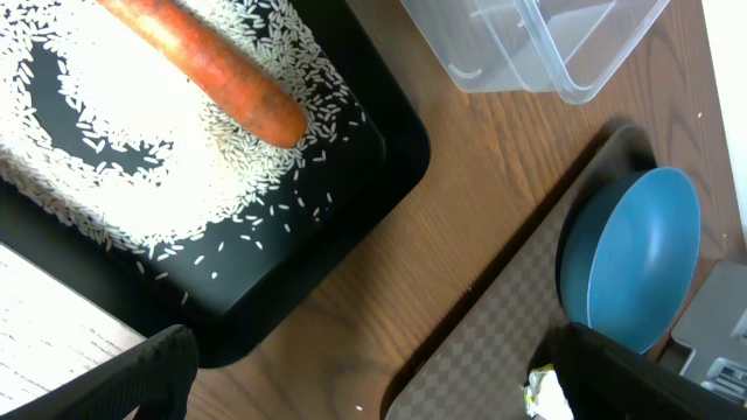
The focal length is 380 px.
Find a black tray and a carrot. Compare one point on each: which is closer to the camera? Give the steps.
Black tray: pixel (237, 307), depth ≈ 23.2 cm
Carrot: pixel (229, 77), depth ≈ 18.6 cm
Compare the depths: 18.6 < 23.2
Closer to the camera: carrot
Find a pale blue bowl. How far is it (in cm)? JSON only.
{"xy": [634, 238], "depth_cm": 42.4}
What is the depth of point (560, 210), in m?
0.362
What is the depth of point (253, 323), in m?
0.215
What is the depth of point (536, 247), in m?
0.354
